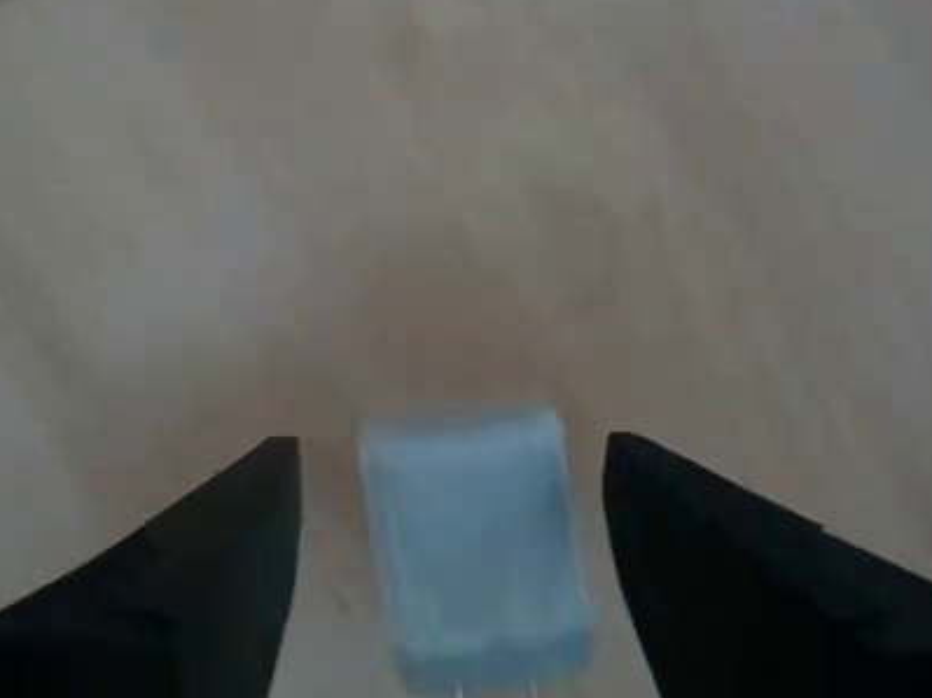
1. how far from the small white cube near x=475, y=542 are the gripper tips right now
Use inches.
0.5
